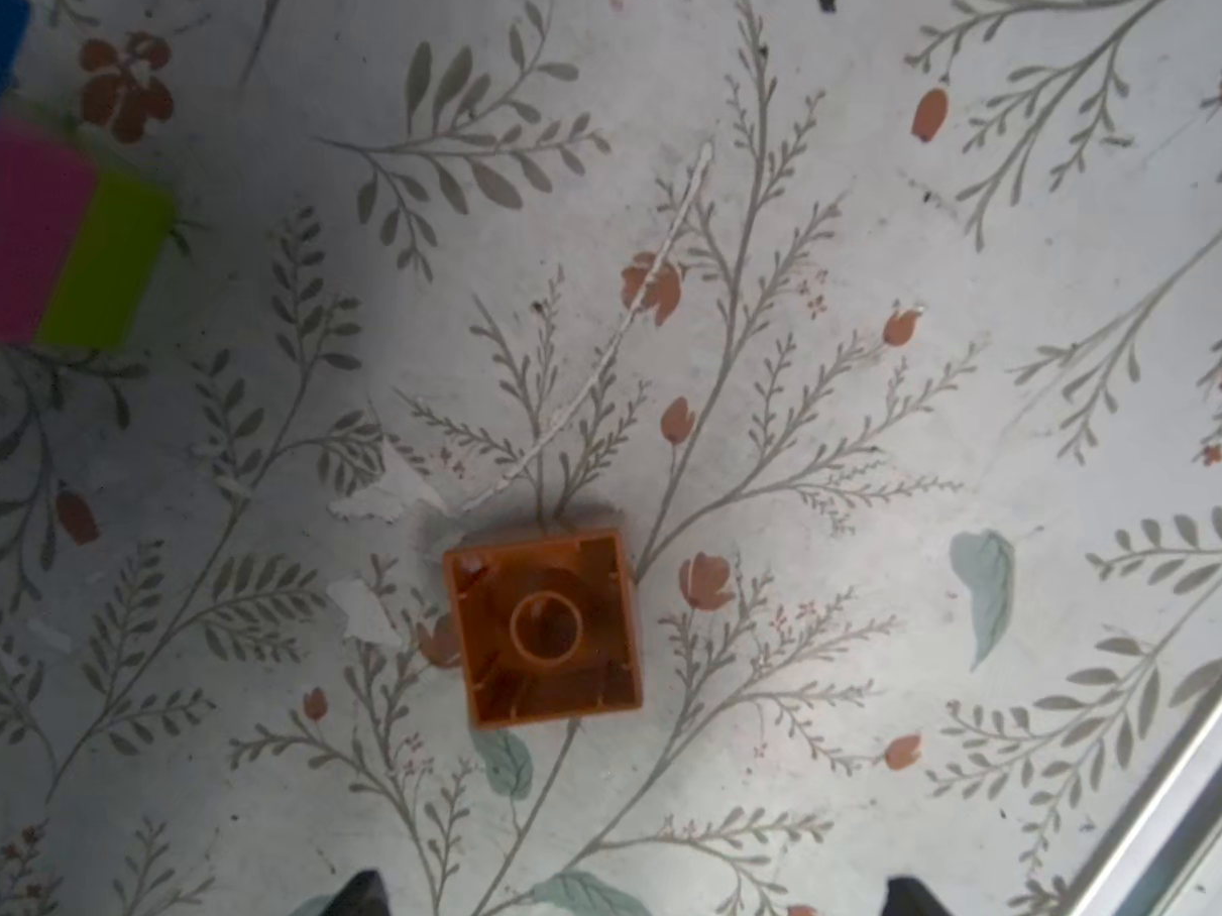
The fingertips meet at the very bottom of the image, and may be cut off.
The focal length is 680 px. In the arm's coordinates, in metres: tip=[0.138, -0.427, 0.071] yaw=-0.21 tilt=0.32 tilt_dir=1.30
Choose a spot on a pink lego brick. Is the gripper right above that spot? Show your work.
Pink lego brick: at (34, 182)
Where the gripper would land: (652, 733)
Offset right in the image ≈ -0.096 m
Offset up in the image ≈ 0.098 m
Image right, in the arm's axes = (cos(yaw), sin(yaw)) = (cos(-0.21), sin(-0.21)) = (0.978, -0.208)
Image up, in the arm's axes = (-sin(yaw), cos(yaw)) = (0.208, 0.978)
Move = offset right × image right + offset up × image up = -0.096 × (0.978, -0.208) + 0.098 × (0.208, 0.978) = (-0.074, 0.116) m
Goal = tip + move = (0.138, -0.427) + (-0.074, 0.116) = (0.064, -0.311) m
Length of the move = √((-0.074)² + 0.116²) = 0.138 m
Lined up (within 0.02 m)? 0.138 ≥ 0.02, so no
